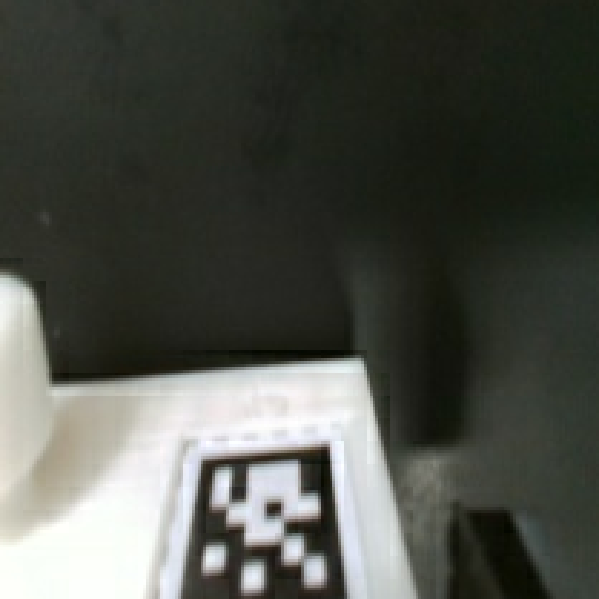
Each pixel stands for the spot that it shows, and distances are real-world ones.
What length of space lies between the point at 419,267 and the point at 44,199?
0.069 metres

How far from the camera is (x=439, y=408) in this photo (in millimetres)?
93

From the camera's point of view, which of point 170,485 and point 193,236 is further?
point 193,236

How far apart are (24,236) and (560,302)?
0.333 ft

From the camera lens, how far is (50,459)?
0.071 meters

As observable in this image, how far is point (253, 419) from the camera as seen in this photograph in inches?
2.64

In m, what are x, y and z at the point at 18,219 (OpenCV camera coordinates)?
(-0.050, -0.008, 0.082)

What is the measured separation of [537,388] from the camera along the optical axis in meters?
0.093

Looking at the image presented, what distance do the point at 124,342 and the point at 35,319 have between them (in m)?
0.026

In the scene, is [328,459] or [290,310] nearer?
[328,459]

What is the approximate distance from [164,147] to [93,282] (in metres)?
0.020

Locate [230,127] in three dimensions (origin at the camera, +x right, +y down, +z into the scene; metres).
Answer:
(-0.012, -0.017, 0.080)

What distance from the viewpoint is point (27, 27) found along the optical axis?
7.5 centimetres

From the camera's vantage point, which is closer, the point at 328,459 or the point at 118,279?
the point at 328,459

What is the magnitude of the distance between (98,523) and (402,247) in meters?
0.057

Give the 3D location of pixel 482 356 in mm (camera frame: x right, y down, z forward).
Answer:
(37, 6, 91)

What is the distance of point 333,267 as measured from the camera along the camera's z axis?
86 millimetres

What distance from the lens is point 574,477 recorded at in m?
0.098

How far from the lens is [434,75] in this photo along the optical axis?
7.9 centimetres

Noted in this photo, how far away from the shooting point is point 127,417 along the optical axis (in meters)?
0.077

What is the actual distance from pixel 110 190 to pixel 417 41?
0.056 metres
